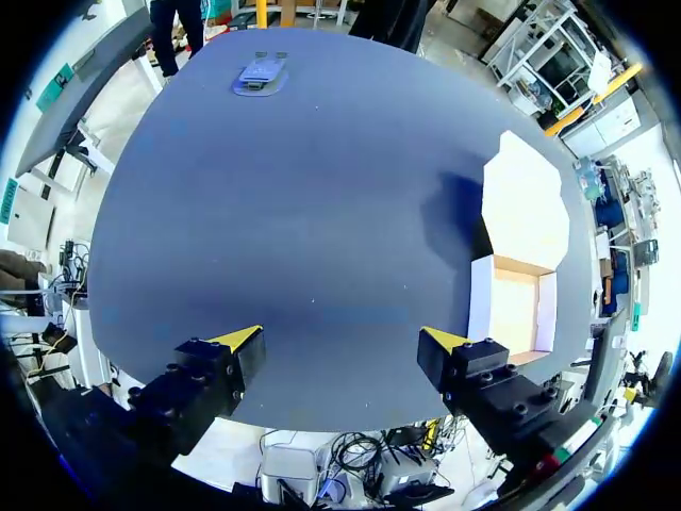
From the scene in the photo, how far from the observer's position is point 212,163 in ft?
0.75

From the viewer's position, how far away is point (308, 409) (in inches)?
7.85

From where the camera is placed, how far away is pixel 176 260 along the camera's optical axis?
20.3cm

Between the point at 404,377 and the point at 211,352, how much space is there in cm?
22.6

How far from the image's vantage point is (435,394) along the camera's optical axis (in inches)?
8.86

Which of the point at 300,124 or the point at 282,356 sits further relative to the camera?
the point at 300,124

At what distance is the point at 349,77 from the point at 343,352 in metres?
0.40

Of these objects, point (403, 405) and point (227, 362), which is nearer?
point (227, 362)

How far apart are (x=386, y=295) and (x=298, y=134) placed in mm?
222

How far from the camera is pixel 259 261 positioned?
0.22 meters

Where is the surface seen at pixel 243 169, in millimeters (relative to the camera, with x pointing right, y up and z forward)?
(-117, 94, 235)

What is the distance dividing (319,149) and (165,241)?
8.58 inches

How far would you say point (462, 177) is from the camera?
290mm

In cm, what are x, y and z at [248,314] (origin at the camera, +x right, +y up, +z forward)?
(-9.6, -6.6, 20.9)

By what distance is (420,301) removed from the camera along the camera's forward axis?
24.2 cm

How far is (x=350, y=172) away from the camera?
25.7 centimetres

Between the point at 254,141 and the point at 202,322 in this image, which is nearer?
the point at 202,322

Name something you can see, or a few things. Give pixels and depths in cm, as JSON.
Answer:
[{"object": "phone stand", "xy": [261, 78], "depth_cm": 24.6}]
